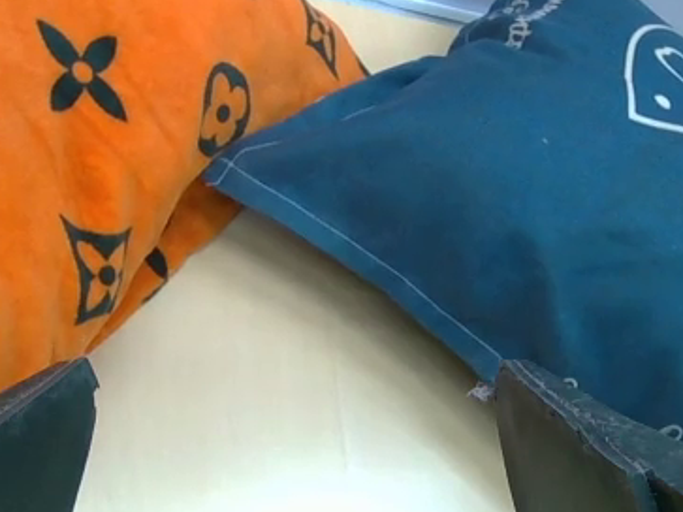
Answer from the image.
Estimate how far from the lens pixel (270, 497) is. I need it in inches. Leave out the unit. 17.4
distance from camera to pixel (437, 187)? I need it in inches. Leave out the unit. 17.4
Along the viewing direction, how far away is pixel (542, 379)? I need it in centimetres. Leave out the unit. 12.8
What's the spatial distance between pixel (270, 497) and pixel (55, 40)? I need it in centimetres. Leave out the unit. 28.4
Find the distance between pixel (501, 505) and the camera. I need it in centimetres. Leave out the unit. 50.2
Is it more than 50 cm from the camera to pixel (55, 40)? No
